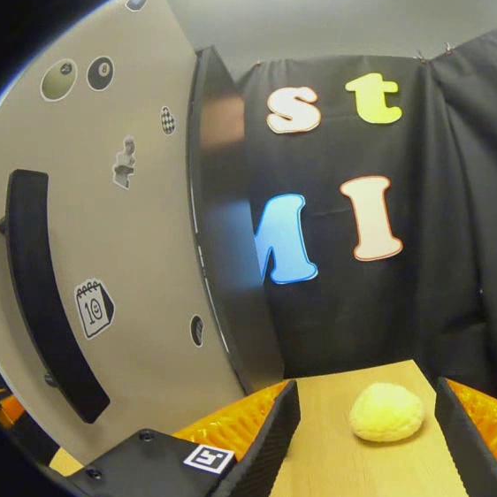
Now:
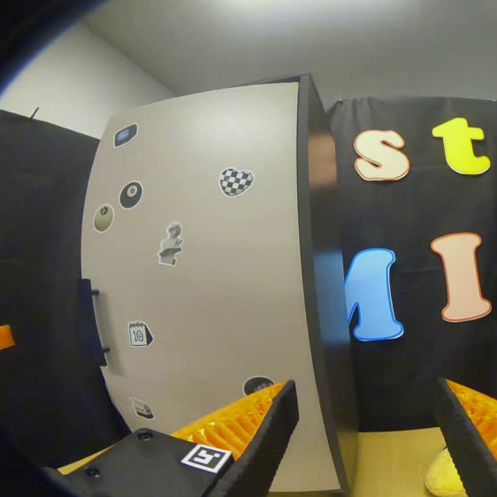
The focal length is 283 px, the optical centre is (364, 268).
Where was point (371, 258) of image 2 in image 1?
[283, 204]
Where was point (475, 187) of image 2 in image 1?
[386, 135]
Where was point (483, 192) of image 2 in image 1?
[394, 139]
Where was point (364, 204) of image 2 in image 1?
[274, 155]
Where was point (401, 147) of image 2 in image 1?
[313, 101]
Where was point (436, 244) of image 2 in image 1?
[345, 187]
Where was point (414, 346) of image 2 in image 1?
[328, 285]
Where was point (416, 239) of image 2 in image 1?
[325, 183]
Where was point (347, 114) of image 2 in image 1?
[264, 75]
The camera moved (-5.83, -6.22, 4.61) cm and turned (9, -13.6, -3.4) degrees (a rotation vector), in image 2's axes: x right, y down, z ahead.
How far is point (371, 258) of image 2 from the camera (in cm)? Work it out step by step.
Same point in image 1: (283, 204)
Lens distortion: too large to triangulate
Depth by eye ~ 80.7 cm
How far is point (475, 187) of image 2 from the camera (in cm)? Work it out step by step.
Same point in image 1: (386, 135)
Lens distortion: too large to triangulate
Depth by eye ~ 85.3 cm
